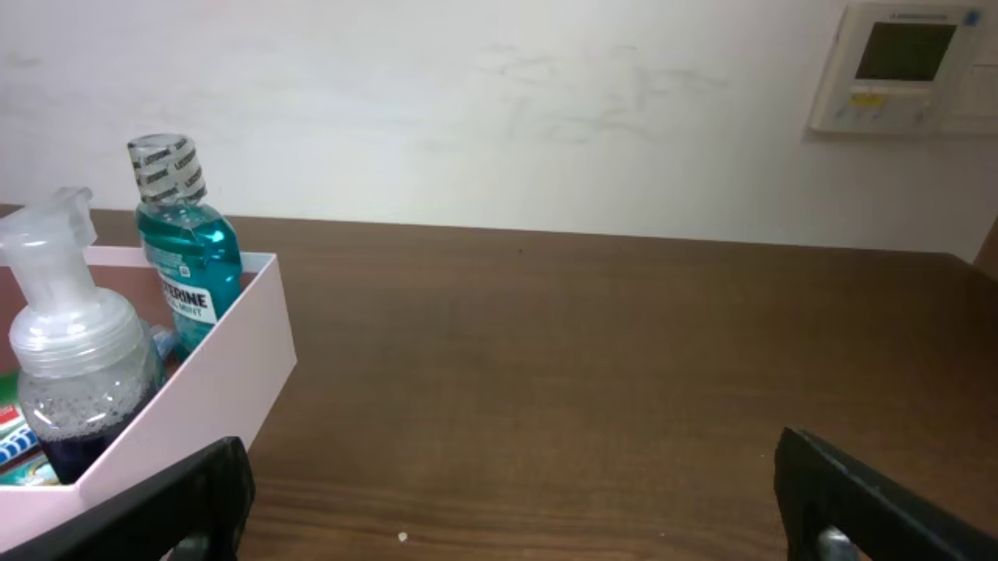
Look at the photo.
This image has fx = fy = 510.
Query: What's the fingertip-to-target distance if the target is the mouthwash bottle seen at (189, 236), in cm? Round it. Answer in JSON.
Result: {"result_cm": 27}
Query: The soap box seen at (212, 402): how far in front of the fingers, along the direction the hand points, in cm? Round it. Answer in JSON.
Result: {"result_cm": 15}
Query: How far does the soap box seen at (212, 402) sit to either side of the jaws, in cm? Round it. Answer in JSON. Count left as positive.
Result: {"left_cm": 15}
